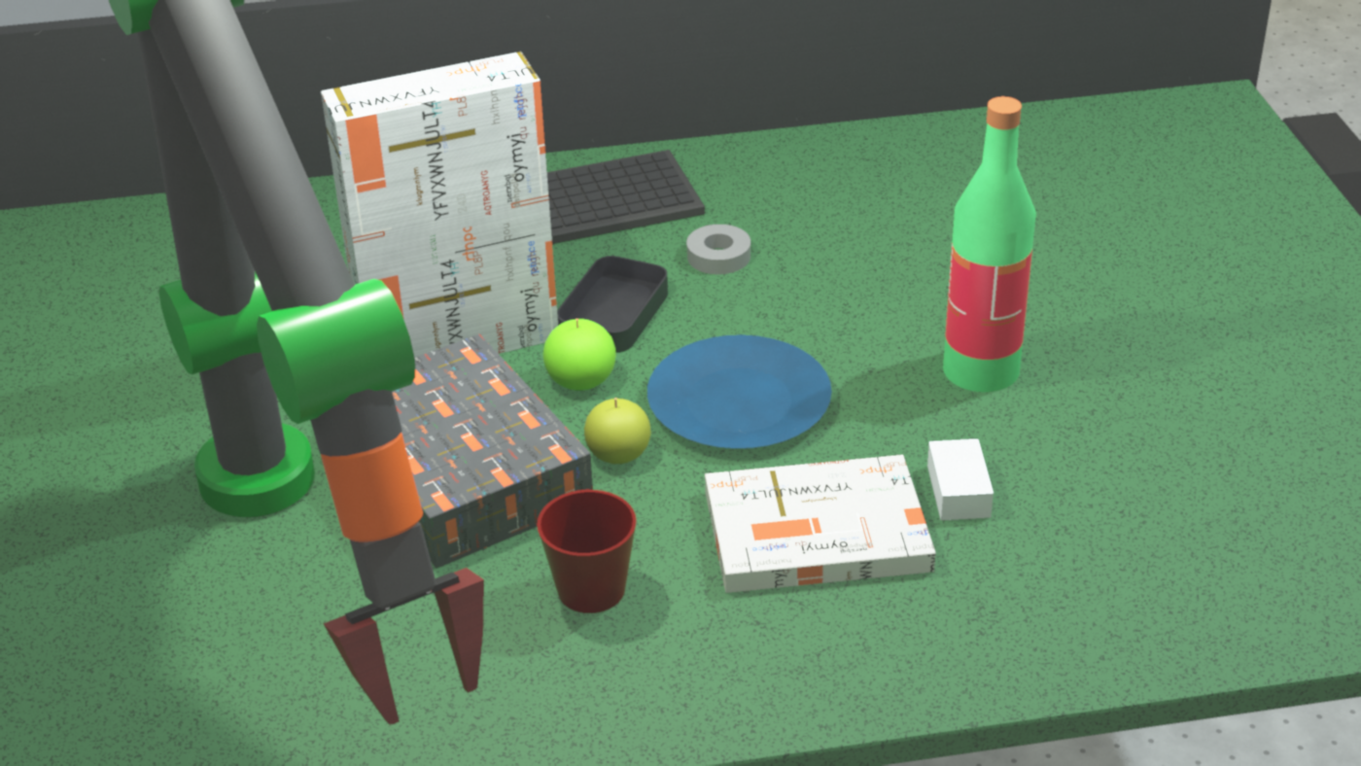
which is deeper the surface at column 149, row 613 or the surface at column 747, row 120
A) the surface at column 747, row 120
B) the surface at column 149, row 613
A) the surface at column 747, row 120
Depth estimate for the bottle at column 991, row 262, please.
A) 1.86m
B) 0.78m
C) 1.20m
A) 1.86m
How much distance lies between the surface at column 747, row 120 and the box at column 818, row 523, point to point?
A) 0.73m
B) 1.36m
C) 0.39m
A) 0.73m
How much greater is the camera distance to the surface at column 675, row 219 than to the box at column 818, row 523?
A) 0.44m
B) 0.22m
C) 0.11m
A) 0.44m
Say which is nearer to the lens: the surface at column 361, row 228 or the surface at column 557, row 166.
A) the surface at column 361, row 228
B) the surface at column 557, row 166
A) the surface at column 361, row 228
